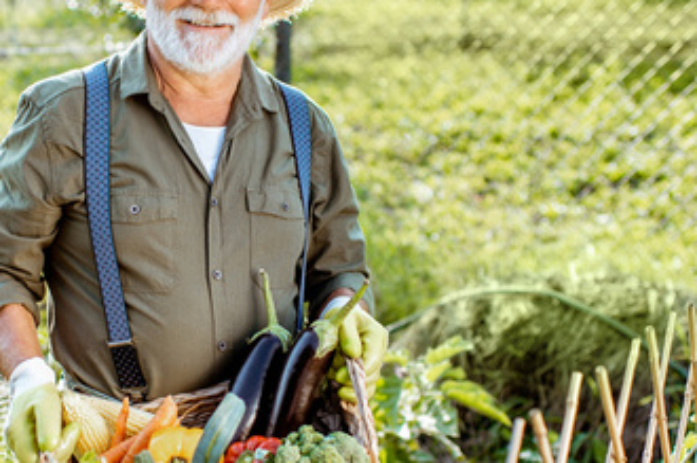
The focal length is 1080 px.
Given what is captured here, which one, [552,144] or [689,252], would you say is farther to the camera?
[552,144]

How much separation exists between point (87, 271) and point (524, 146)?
5191 mm

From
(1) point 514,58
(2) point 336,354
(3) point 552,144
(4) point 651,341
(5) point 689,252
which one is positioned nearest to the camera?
(4) point 651,341

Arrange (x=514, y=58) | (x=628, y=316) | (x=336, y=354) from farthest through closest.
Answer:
1. (x=514, y=58)
2. (x=628, y=316)
3. (x=336, y=354)

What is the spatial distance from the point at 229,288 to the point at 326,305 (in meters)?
0.23

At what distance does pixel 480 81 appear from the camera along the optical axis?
8227 mm

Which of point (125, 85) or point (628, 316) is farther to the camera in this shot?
point (628, 316)

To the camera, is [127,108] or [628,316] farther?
[628,316]

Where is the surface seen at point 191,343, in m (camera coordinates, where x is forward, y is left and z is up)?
(2.03, 0.30, -0.21)

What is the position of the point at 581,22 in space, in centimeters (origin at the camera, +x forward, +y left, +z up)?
(966, -201, 181)

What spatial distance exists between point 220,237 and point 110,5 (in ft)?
11.4

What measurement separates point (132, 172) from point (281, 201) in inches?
12.0

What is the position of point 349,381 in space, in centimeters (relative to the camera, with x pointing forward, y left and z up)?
(195, 0, -27)

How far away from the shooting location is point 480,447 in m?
3.65

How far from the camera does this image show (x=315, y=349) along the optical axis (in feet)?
6.22

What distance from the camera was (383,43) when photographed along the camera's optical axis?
390 inches

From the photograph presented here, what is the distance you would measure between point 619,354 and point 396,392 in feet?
3.23

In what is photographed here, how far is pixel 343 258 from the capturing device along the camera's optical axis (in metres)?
2.29

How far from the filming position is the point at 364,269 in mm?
2332

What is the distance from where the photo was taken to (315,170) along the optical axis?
2.27 m

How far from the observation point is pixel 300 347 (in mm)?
1905

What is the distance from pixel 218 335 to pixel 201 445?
0.51m

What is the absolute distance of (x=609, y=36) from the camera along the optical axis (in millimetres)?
9132
